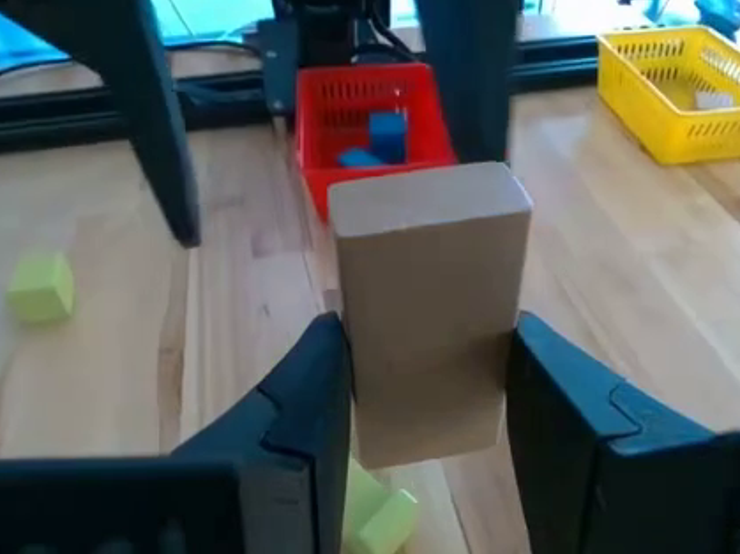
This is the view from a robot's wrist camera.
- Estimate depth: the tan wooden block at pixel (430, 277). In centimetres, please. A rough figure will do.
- Maybe 9 centimetres.
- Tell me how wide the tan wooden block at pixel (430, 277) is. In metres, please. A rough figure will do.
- The tan wooden block at pixel (430, 277): about 0.03 metres.
